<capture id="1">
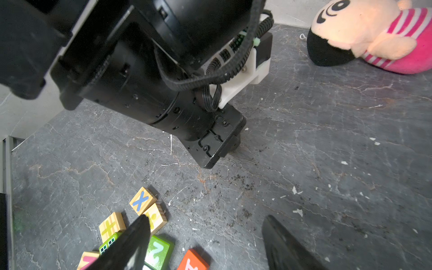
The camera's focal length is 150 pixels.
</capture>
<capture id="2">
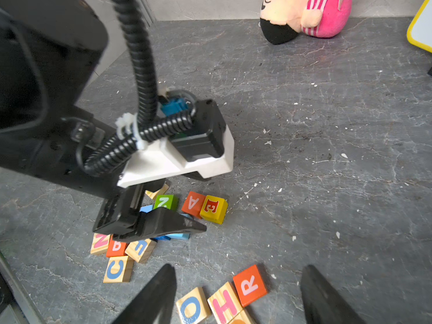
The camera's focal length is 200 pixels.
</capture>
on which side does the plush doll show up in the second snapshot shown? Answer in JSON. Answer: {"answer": "right"}
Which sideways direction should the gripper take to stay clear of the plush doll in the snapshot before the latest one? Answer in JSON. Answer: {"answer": "left"}
